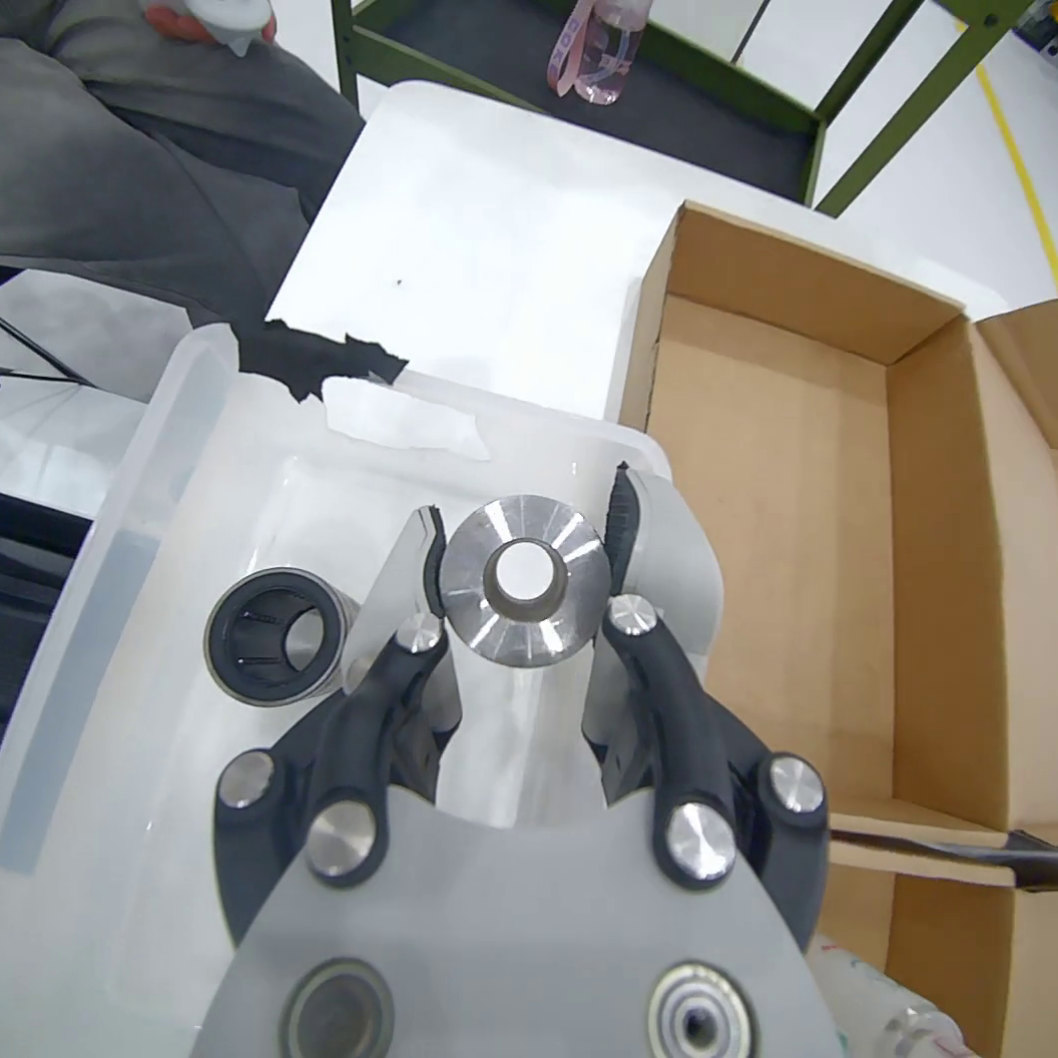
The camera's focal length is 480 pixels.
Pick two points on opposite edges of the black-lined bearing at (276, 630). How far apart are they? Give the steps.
Actual span ≈ 5.1 cm
Edges: (255, 706), (295, 568)
Apparent span = sqrt((295 - 255)^2 + (706 - 568)^2) = 144 px
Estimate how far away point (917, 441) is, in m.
0.321
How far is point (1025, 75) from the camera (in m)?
2.166
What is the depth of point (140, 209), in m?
0.349
